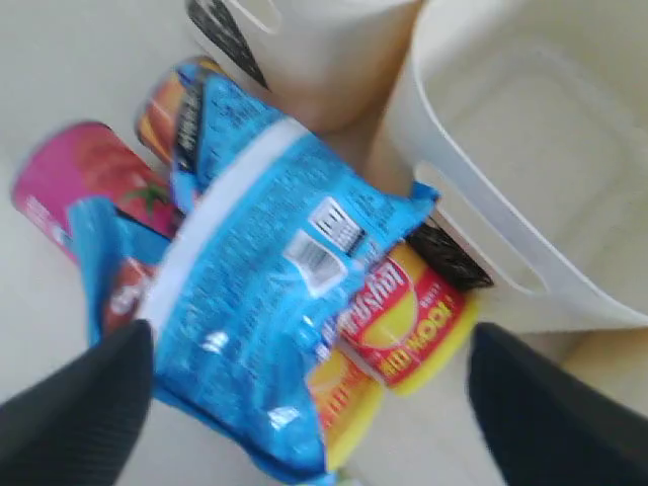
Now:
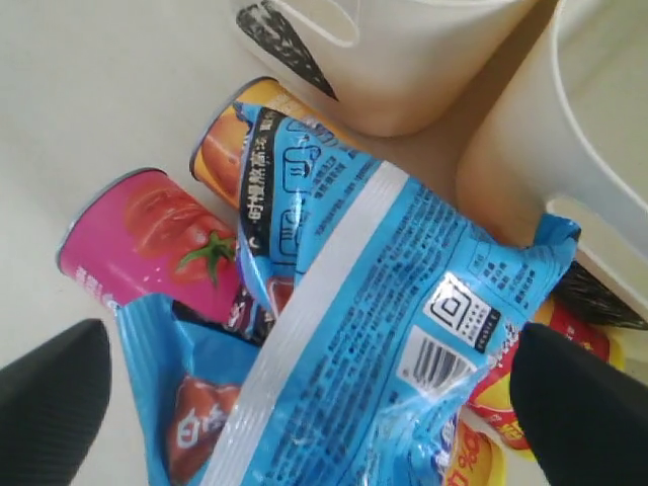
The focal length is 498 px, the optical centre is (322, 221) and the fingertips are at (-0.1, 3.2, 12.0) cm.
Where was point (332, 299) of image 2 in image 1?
[240, 197]
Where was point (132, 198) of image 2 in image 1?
[82, 142]
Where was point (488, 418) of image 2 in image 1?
[370, 357]
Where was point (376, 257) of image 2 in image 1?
[276, 176]
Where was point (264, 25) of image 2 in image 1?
[209, 14]
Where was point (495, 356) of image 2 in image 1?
[360, 262]
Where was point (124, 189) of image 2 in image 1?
[75, 134]
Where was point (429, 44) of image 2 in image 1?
[335, 35]
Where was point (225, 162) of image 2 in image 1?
[165, 122]
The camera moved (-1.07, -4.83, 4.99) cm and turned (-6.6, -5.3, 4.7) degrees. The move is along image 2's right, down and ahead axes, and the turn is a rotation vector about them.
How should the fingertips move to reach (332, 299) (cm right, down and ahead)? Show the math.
In image 1: (240, 197)
Lens distortion: small
Corrected for the turn = (240, 197) rotated by (6.6, 5.3, -4.7) degrees = (282, 144)
Shift in y = 144 - 299 = -155 px
Pixels from centre = 144 - 221 = -77 px
Depth = (focal length * move down - pixels from centre * move ahead) / shift = (498 * (-4.83) - (-77) * 4.99) / (-155) = (-2405.34 - (-384.23)) / (-155) = -2021.11 / (-155) = 13.0 cm
Right of the camera = (x - centre x) * depth / focal length = (332 - 322) * 13.0 / 498 = 0.3 cm
Down from the camera = (y - centre y) * depth / focal length = (299 - 221) * 13.0 / 498 = 2.0 cm
Offset = (right, down, depth) - fingertips = (0.3, 2.0, 13.0) - (-0.1, 3.2, 12.0) = (0.4, -1.2, 1.0) cm
Between the fingers? maybe
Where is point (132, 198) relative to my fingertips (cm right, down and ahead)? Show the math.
In image 1: (82, 142)
Lens distortion: small
Corrected for the turn = (82, 142) rotated by (6.6, 5.3, -4.7) degrees = (124, 104)
Shift in y = 104 - 198 = -94 px
Pixels from centre = 104 - 221 = -117 px
Depth = (focal length * move down - pixels from centre * move ahead) / shift = (498 * (-4.83) - (-117) * 4.99) / (-94) = (-2405.34 - (-583.83)) / (-94) = -1821.51 / (-94) = 19.4 cm
Right of the camera = (x - centre x) * depth / focal length = (132 - 322) * 19.4 / 498 = -7.4 cm
Down from the camera = (y - centre y) * depth / focal length = (198 - 221) * 19.4 / 498 = -0.9 cm
Offset = (right, down, depth) - fingertips = (-7.4, -0.9, 19.4) - (-0.1, 3.2, 12.0) = (-7.3, -4.1, 7.4) cm
Between the fingers? no
